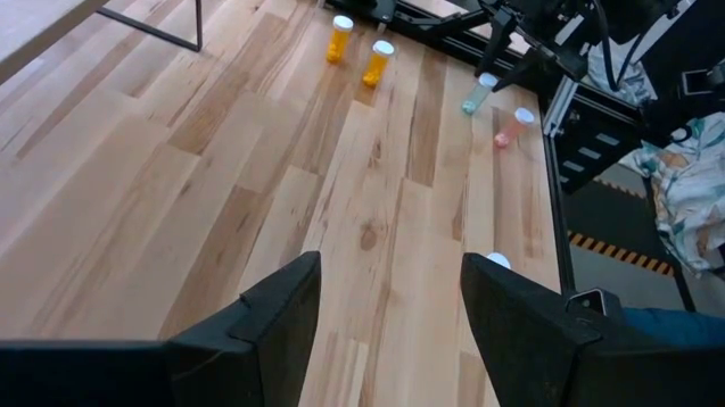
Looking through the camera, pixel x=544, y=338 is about 6.7 cm away.
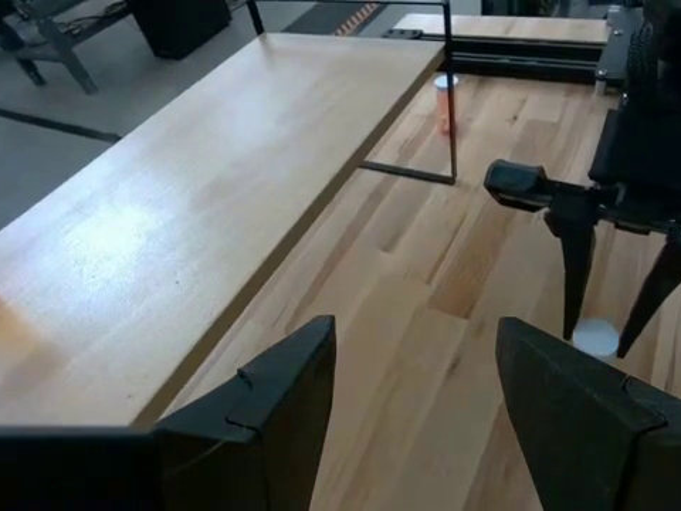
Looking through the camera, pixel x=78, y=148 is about 261.8 cm away.
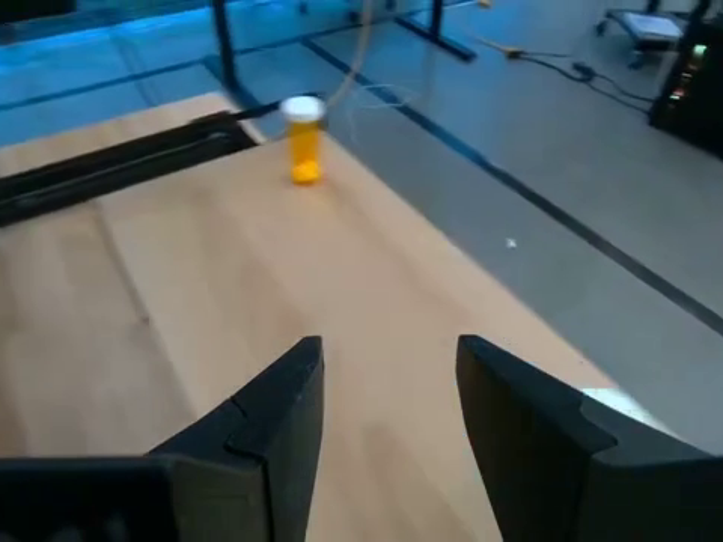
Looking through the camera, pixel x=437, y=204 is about 194.3 cm away.
